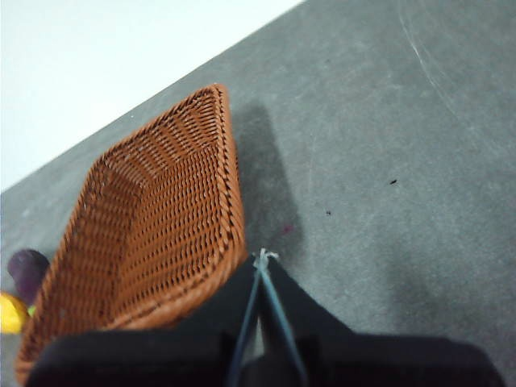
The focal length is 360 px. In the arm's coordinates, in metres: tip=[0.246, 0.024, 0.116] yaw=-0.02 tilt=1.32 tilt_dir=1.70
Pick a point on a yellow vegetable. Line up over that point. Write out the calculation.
Yellow vegetable: at (13, 310)
Spot straight below the gripper: (362, 382)
Offset right in the picture ≈ -0.342 m
Offset up in the picture ≈ 0.136 m
Picture right, in the arm's axes = (cos(yaw), sin(yaw)) = (cos(-0.02), sin(-0.02)) = (1.000, -0.020)
Picture up, in the arm's axes = (-sin(yaw), cos(yaw)) = (0.020, 1.000)
Move = offset right × picture right + offset up × picture up = -0.342 × (1.000, -0.020) + 0.136 × (0.020, 1.000) = (-0.339, 0.143) m
Target = tip + move = (0.246, 0.024) + (-0.339, 0.143) = (-0.093, 0.167) m
Distance to move = √((-0.339)² + 0.143²) = 0.368 m
Lined up already (within 0.02 m)? 0.368 ≥ 0.02, so no
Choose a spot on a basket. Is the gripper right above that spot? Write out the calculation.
Basket: at (153, 242)
Spot straight below the gripper: (362, 382)
Offset right in the picture ≈ -0.171 m
Offset up in the picture ≈ 0.164 m
Picture right, in the arm's axes = (cos(yaw), sin(yaw)) = (cos(-0.02), sin(-0.02)) = (1.000, -0.020)
Picture up, in the arm's axes = (-sin(yaw), cos(yaw)) = (0.020, 1.000)
Move = offset right × picture right + offset up × picture up = -0.171 × (1.000, -0.020) + 0.164 × (0.020, 1.000) = (-0.168, 0.167) m
Target = tip + move = (0.246, 0.024) + (-0.168, 0.167) = (0.078, 0.191) m
Distance to move = √((-0.168)² + 0.167²) = 0.237 m
Lined up (within 0.02 m)? 0.237 ≥ 0.02, so no
